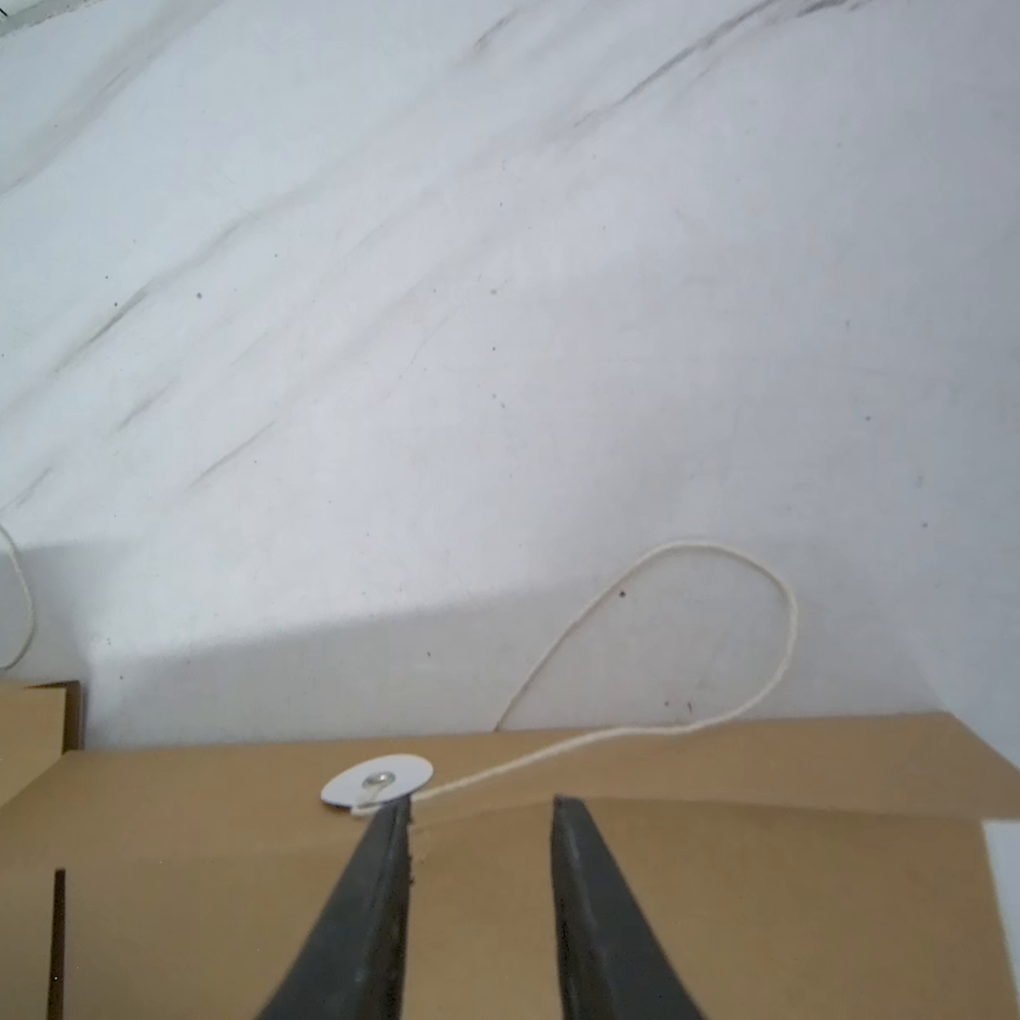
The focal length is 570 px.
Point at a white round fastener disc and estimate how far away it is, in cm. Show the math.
Position in the image: (388, 777)
Edges: (321, 797), (431, 765)
Size in the image = √((431 − 321)² + (797 − 765)²) = 115 px
Real size ≈ 2.7 cm
Distance = focal length × real size / size in the image = 570 × 2.7 / 115 = 13.4 cm
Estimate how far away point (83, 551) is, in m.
0.196
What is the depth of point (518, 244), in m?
0.169
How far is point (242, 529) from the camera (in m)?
0.180
